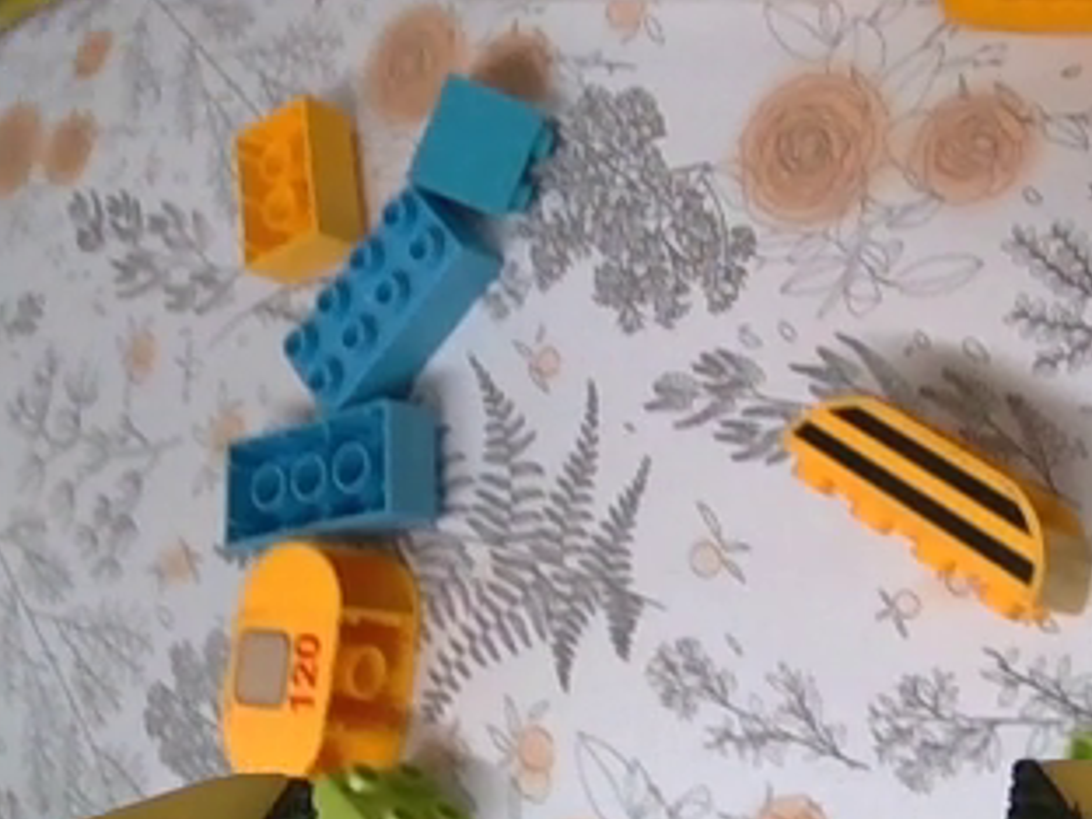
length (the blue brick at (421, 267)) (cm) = 6.4
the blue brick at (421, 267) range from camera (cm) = 37.6
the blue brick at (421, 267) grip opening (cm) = 3.7
